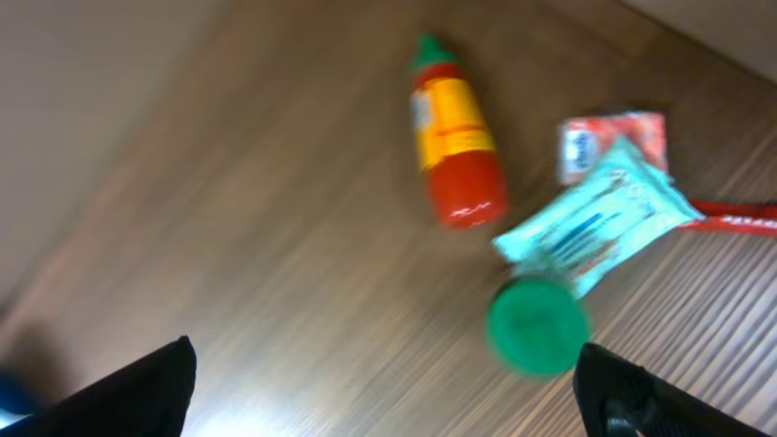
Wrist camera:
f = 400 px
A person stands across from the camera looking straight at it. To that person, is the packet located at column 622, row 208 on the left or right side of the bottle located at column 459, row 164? left
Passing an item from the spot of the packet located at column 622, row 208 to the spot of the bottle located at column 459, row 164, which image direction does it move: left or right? left
